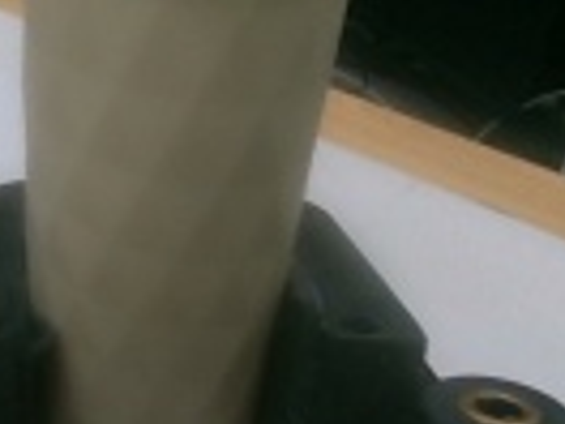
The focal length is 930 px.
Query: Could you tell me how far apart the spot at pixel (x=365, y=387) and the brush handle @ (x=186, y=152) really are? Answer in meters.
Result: About 0.025 meters.
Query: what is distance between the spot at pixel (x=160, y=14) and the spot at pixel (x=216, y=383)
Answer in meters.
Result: About 0.035 meters.
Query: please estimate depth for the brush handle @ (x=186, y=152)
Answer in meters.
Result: About 0.071 meters.
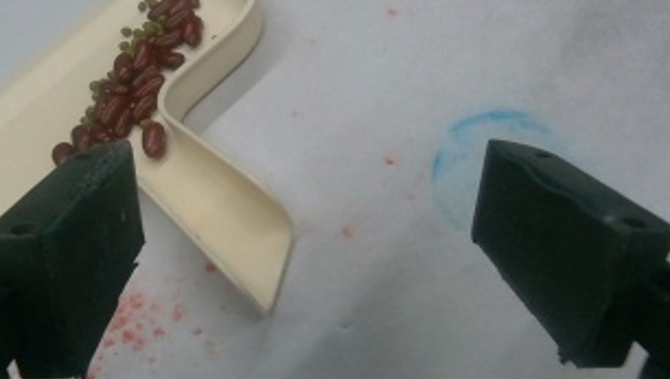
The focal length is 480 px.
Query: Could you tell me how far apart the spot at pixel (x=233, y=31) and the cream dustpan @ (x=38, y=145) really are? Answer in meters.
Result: About 0.099 meters.
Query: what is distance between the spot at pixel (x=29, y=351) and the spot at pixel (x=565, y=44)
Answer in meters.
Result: About 0.186 meters.
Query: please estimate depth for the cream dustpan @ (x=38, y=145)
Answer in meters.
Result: About 0.194 meters.
